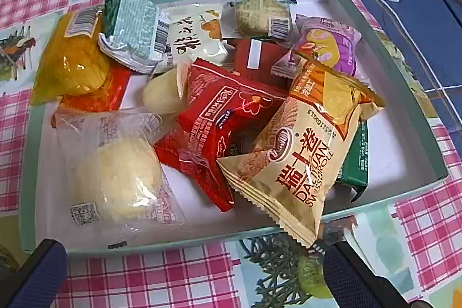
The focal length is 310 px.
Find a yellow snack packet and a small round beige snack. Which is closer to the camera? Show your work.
Yellow snack packet: at (291, 168), depth ≈ 14.0 cm
Small round beige snack: at (121, 177), depth ≈ 16.8 cm
Depths: 14.0 < 16.8
Closer to the camera: yellow snack packet
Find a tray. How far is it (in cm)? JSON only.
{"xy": [406, 163], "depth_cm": 19.3}
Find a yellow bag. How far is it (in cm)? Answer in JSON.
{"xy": [73, 65], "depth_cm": 20.1}
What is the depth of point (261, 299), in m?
0.167
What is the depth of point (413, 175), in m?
0.189
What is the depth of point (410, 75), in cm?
23.1
